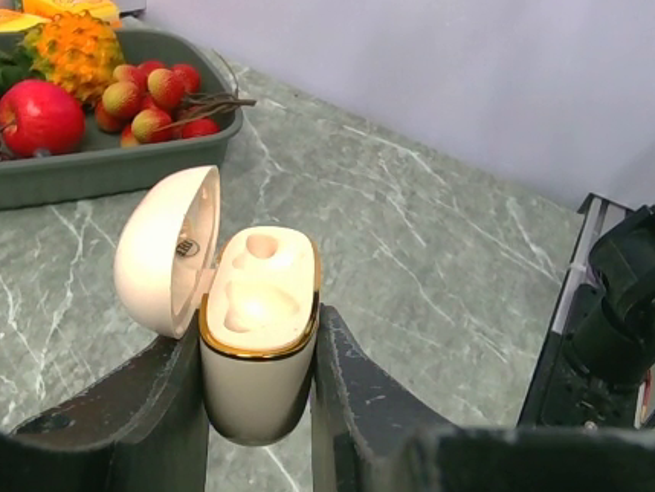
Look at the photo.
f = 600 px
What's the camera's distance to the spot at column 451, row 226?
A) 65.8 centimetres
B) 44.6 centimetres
A
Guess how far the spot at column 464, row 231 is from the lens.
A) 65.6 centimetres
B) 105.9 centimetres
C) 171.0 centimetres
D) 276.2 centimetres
A
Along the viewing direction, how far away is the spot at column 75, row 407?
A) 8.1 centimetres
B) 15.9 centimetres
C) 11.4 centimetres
A
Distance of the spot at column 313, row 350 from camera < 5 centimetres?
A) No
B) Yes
A
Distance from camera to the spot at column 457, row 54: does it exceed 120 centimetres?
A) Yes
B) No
B
